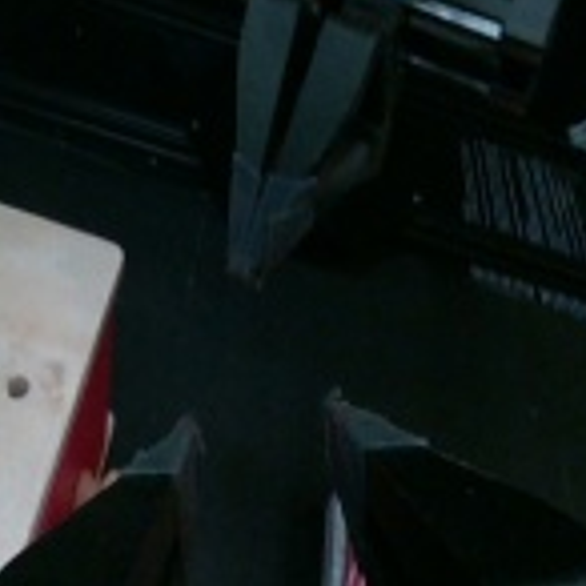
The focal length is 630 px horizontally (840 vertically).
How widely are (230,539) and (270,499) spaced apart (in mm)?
33

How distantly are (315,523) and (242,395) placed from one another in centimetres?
7.9

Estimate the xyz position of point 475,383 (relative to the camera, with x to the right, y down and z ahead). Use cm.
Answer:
(13.2, 5.0, 46.3)

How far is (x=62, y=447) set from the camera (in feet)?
0.76

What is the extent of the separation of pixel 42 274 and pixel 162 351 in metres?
0.14

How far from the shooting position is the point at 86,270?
0.28 meters

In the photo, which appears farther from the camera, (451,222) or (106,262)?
(451,222)

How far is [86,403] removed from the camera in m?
0.26

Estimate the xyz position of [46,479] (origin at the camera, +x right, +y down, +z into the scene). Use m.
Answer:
(-0.090, 0.051, 0.222)

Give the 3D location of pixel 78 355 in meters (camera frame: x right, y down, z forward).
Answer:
(-0.089, 0.019, 0.255)

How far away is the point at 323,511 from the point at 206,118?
0.884ft

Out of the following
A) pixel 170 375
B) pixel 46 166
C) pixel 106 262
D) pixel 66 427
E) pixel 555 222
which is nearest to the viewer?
pixel 66 427

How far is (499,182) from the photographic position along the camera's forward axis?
2.080ft

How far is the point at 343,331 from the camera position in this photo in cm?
46.0

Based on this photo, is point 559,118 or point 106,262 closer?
point 106,262

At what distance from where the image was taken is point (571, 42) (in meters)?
0.66

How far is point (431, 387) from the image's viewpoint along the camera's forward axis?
17.73 inches

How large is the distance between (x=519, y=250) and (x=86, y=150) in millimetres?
368

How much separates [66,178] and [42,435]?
0.28 metres

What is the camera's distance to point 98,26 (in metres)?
0.62

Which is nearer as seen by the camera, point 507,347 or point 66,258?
point 66,258

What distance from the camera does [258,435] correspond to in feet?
1.27

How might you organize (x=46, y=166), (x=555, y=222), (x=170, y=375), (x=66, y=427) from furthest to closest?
(x=555, y=222) → (x=46, y=166) → (x=170, y=375) → (x=66, y=427)
